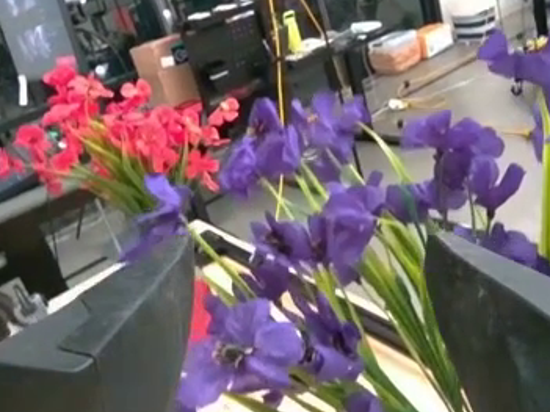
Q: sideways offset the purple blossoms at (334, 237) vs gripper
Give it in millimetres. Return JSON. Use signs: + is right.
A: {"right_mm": 14}
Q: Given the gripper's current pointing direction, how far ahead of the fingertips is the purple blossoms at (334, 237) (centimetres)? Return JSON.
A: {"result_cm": 8.7}
